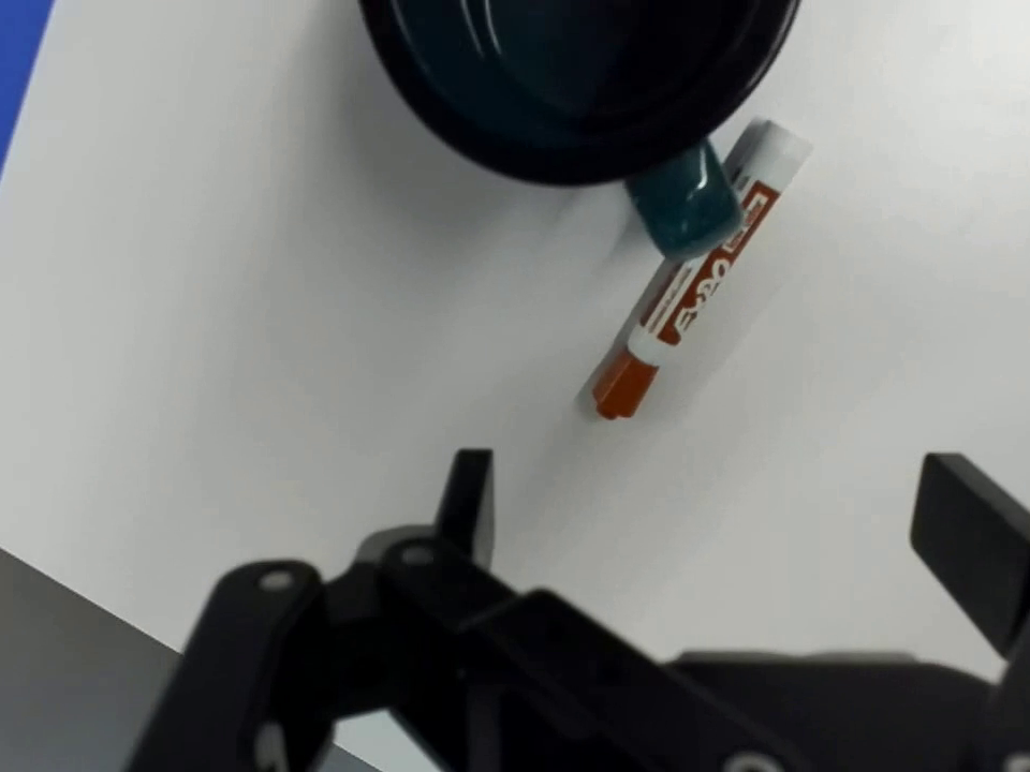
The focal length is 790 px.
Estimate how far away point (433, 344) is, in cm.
31.0
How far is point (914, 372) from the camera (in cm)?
28.6
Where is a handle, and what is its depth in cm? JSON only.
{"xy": [686, 210], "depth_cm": 20.2}
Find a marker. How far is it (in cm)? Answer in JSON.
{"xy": [694, 306], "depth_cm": 27.7}
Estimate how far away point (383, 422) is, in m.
0.33
